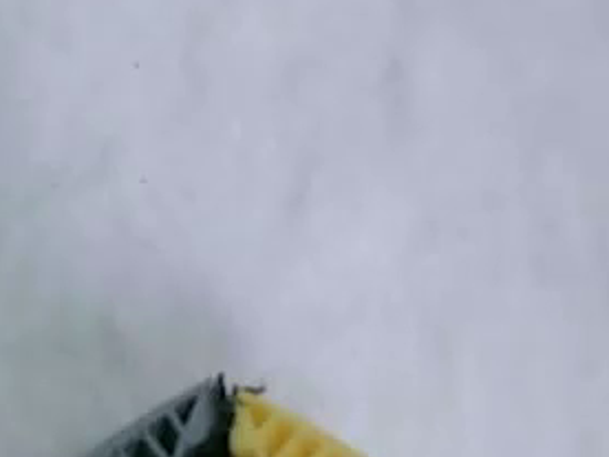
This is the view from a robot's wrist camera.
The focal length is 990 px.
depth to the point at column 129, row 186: 14.5 cm
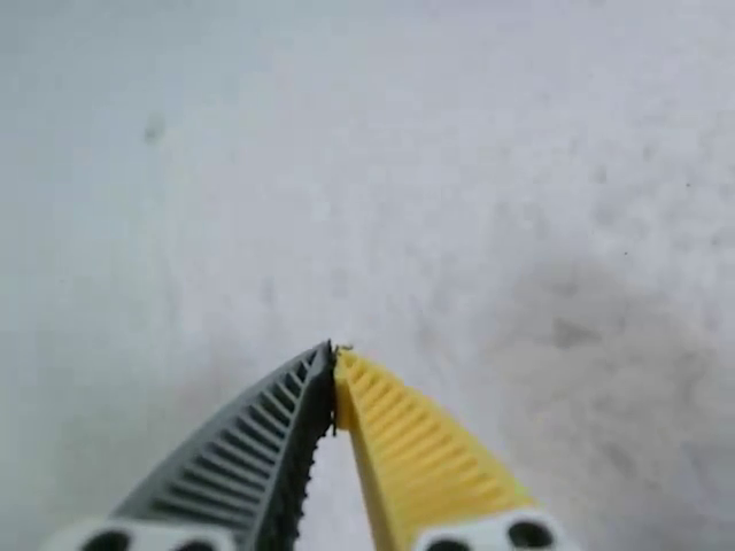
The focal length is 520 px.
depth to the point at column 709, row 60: 25.2 cm
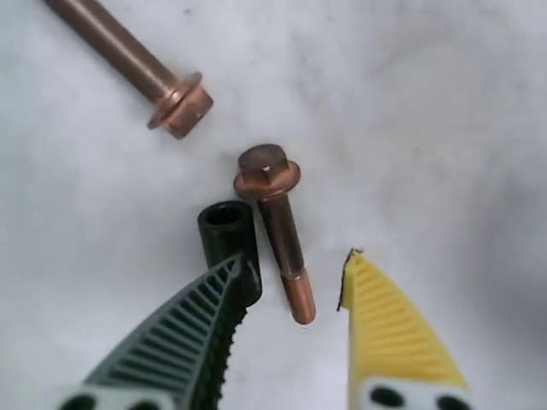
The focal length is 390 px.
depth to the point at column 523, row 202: 14.0 cm
